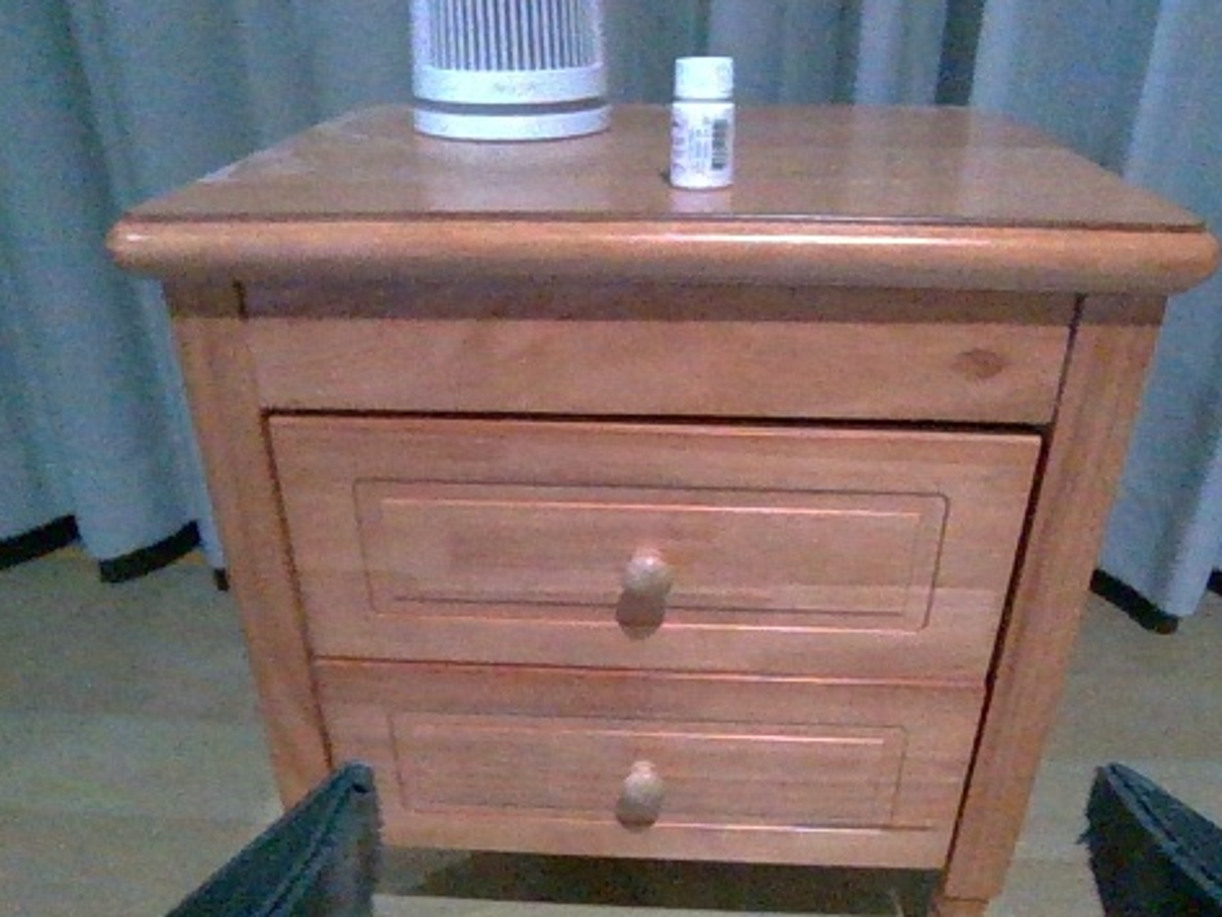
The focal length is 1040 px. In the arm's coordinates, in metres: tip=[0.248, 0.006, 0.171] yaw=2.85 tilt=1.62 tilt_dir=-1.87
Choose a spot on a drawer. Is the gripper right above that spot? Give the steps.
Drawer: at (557, 545)
Going straight down, the gripper lands: below the picture
Offset right in the picture ≈ -0.057 m
Offset up in the picture ≈ 0.404 m
Picture right, in the arm's axes = (cos(yaw), sin(yaw)) = (cos(2.85), sin(2.85)) = (-0.958, 0.287)
Picture up, in the arm's axes = (-sin(yaw), cos(yaw)) = (-0.287, -0.958)
Move = offset right · picture right + offset up · picture up = -0.057 · (-0.958, 0.287) + 0.404 · (-0.287, -0.958) = (-0.061, -0.403) m
New position = tip + move = (0.248, 0.006) + (-0.061, -0.403) = (0.187, -0.397) m
Length of the move = √((-0.061)² + (-0.403)²) = 0.408 m
Lined up (within 0.02 m)? 0.408 ≥ 0.02, so no
